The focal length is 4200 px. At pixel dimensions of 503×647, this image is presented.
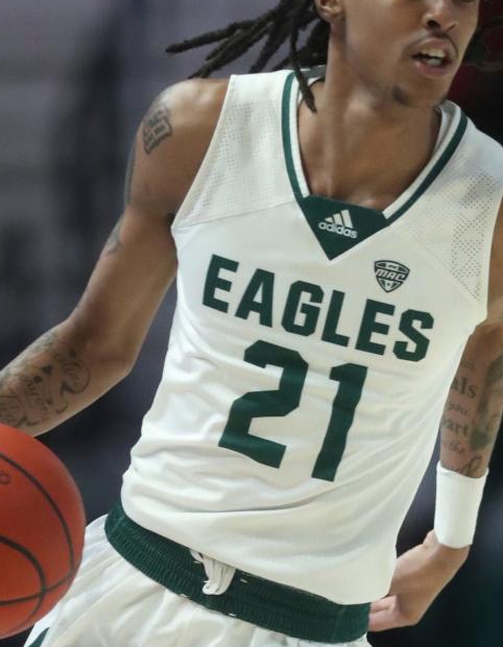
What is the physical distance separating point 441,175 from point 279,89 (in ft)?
1.11

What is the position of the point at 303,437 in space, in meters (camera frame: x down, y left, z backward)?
(0.18, -0.08, -6.76)

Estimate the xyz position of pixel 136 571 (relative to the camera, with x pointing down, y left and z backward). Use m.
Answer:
(0.41, 0.19, -6.90)

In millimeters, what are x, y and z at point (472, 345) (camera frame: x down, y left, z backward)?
(40, -389, -7405)

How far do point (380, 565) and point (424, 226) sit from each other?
57 cm

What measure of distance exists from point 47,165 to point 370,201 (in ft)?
40.3

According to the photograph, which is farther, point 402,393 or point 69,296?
point 69,296

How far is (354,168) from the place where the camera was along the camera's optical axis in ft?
22.8

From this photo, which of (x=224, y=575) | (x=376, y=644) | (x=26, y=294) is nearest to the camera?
(x=224, y=575)

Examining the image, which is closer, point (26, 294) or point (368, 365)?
point (368, 365)

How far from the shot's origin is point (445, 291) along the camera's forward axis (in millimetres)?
6866

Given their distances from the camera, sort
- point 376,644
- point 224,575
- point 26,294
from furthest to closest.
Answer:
point 26,294
point 376,644
point 224,575

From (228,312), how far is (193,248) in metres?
0.16

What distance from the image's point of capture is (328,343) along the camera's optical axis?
22.3 ft

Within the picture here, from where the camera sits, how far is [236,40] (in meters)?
7.63

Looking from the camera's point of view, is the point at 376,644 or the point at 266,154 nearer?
the point at 266,154

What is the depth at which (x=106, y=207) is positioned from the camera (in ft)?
58.4

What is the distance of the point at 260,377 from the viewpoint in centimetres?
680

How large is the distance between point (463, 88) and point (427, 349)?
11.4m

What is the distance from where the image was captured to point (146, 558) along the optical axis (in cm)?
690

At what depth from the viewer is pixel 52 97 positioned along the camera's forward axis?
19.9 meters

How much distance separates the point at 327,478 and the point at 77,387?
656 mm

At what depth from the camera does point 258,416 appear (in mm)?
6775
